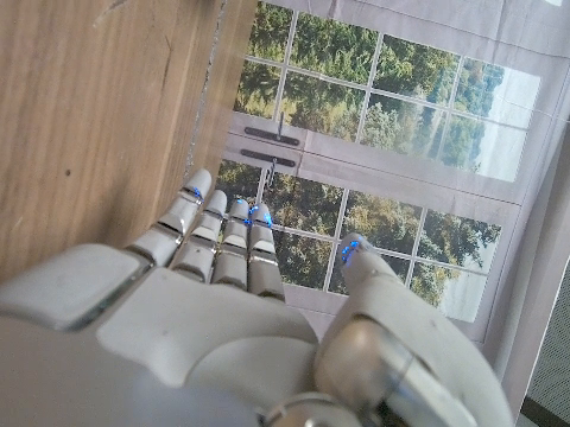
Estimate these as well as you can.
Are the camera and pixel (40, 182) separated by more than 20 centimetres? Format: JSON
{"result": false}

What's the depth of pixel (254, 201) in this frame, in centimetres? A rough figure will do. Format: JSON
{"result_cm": 62}

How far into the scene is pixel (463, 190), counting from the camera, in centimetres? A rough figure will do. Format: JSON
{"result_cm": 68}

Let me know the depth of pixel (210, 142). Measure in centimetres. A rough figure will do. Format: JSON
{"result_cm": 44}

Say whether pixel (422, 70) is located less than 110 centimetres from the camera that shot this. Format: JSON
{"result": true}

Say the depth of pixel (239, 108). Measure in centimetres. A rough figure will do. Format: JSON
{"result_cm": 61}

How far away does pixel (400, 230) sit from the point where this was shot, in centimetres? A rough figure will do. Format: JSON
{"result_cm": 67}

